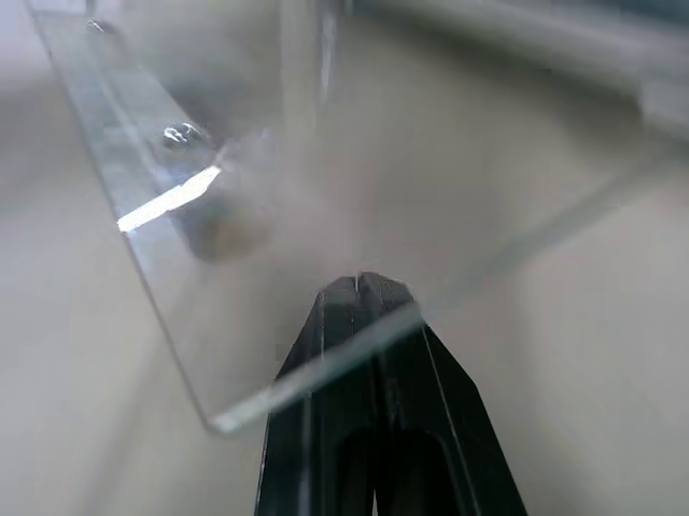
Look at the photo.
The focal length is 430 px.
Prompt: Say the depth of the spot at (448, 387). Report lengths in meters.
Response: It's roughly 0.065 metres from the lens.

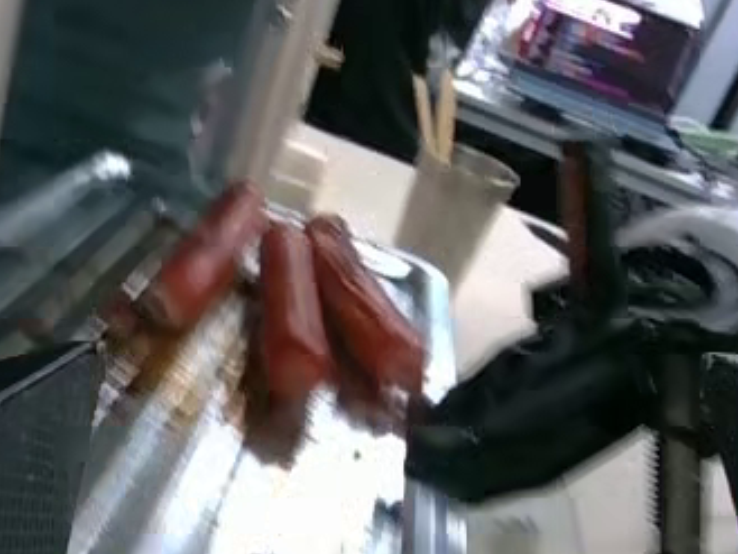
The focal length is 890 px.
Prompt: Say the depth of the spot at (7, 487). Report lengths in meters.
Response: It's roughly 0.073 metres from the lens.

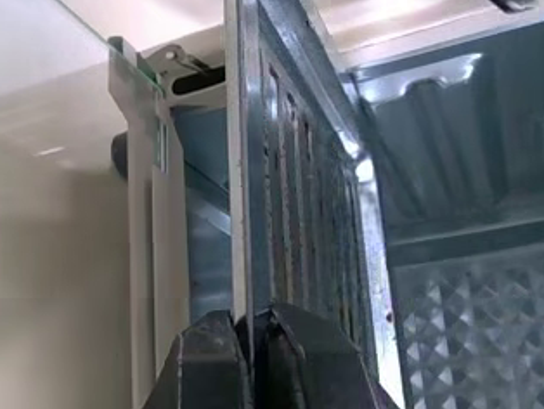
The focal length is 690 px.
Prompt: Say the depth of the spot at (349, 408). Report lengths in meters.
Response: It's roughly 0.069 metres from the lens.

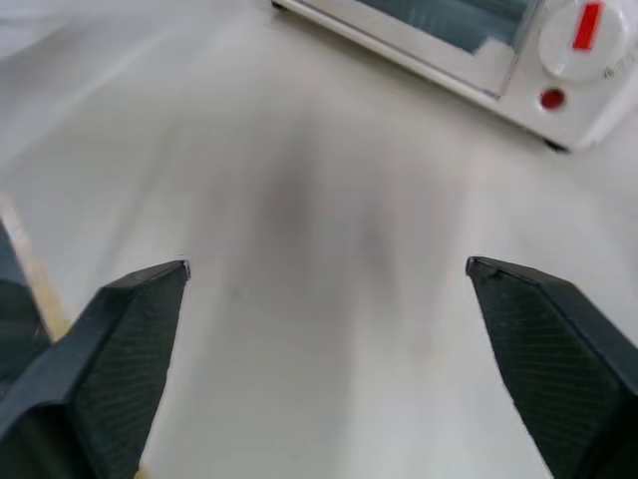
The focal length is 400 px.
Prompt: Say the depth of the spot at (396, 70). Report lengths in meters.
Response: It's roughly 0.302 metres from the lens.

